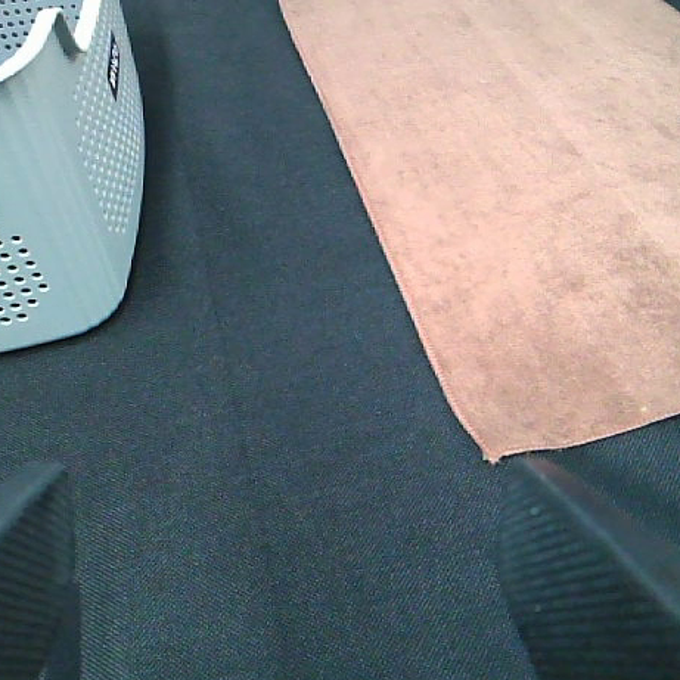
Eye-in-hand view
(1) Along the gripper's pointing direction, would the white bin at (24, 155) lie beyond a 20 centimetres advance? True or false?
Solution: True
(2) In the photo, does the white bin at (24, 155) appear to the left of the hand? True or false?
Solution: True
